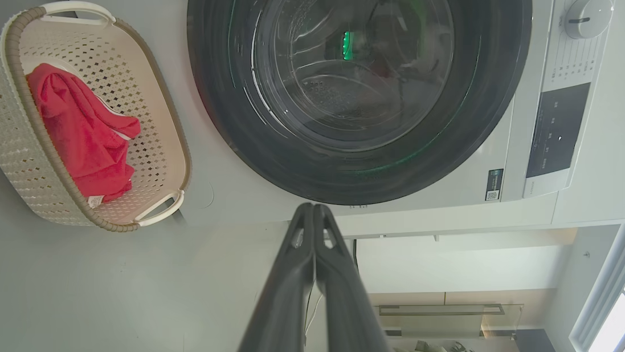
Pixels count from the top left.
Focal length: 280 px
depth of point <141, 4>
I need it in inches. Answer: 16.6in
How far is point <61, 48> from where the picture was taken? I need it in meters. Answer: 0.386m
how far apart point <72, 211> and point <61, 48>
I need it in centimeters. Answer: 24.3cm
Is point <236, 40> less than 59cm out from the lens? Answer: yes
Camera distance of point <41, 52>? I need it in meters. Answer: 0.373m
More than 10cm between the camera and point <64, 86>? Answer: yes
